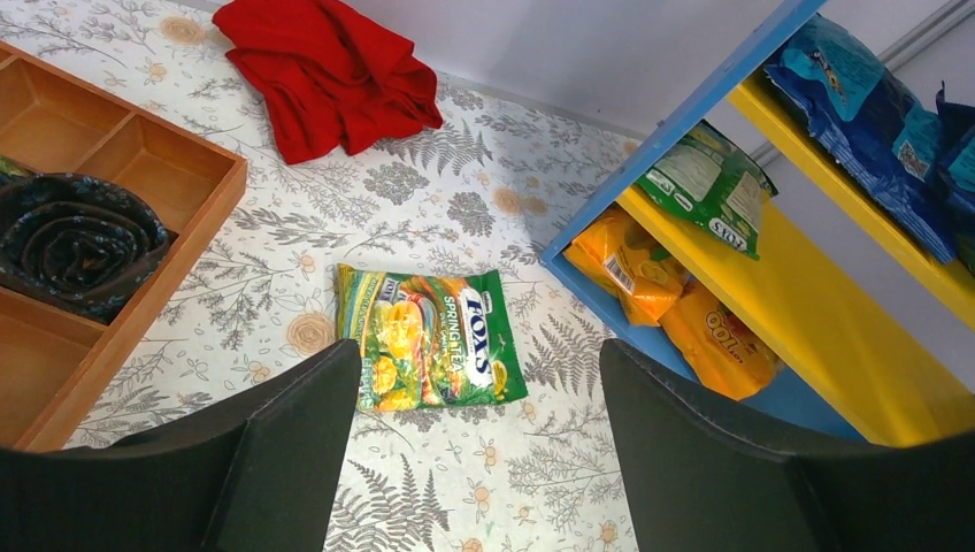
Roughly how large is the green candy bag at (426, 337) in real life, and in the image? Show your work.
Real size: about 16.2 cm
Endpoints: (342, 337), (512, 337)
Apparent size = 512 - 342 = 170 px
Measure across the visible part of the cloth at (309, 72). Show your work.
Real size: about 16.2 cm
Endpoints: (256, 89), (409, 41)
Apparent size = sqrt((409 - 256)^2 + (89 - 41)^2) = 160 px
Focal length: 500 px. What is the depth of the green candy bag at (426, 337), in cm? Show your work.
Distance = focal length * real size / apparent size = 500 * 16.2 / 170 = 47.6 cm
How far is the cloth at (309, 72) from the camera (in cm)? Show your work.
Distance = focal length * real size / apparent size = 500 * 16.2 / 160 = 50.6 cm
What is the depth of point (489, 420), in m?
0.455
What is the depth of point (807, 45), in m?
0.379
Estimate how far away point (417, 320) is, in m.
0.438
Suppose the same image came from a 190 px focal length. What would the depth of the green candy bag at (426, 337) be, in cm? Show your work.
Distance = focal length * real size / apparent size = 190 * 16.2 / 170 = 18.1 cm
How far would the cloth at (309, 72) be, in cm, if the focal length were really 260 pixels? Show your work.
Distance = focal length * real size / apparent size = 260 * 16.2 / 160 = 26.3 cm
